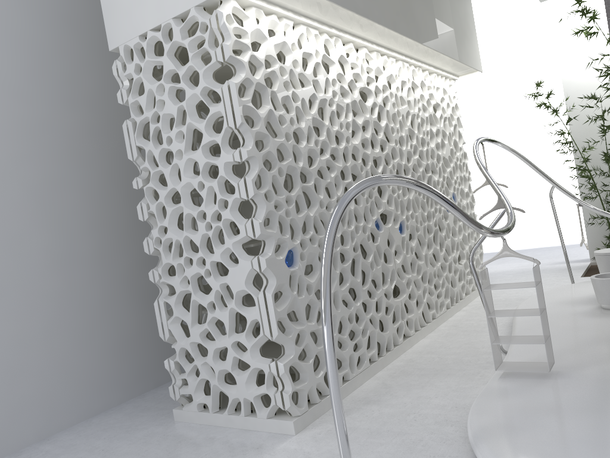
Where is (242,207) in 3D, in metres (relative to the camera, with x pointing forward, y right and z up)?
(4.96, -0.59, 0.20)

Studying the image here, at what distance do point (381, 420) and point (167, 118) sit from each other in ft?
9.02

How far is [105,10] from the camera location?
4.32m

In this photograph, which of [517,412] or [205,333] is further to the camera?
[205,333]

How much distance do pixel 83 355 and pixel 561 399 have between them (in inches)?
157

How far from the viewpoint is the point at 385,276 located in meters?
5.23

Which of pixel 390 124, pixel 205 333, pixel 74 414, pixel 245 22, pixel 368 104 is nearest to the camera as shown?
pixel 245 22

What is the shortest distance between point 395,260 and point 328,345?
2.81 meters

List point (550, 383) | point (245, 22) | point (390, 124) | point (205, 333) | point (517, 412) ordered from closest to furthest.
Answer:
point (517, 412), point (550, 383), point (245, 22), point (205, 333), point (390, 124)

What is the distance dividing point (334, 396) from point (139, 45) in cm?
311

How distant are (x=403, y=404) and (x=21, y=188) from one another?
12.1 feet

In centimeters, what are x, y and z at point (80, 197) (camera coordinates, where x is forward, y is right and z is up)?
(509, -216, 31)

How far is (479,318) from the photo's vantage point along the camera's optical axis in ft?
20.1

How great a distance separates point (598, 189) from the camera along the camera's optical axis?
27.5ft

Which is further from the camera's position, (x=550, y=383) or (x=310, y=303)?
(x=310, y=303)

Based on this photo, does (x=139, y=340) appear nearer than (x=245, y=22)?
No

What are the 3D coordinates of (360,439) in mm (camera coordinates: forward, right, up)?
(3459, 365, -1379)

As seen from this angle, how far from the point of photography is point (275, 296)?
4465 millimetres

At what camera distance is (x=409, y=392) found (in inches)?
164

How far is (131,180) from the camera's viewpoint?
18.4 feet

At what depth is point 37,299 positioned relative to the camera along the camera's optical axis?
4.62 meters

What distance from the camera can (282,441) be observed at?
3652 millimetres

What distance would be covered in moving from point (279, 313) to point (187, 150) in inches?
55.8
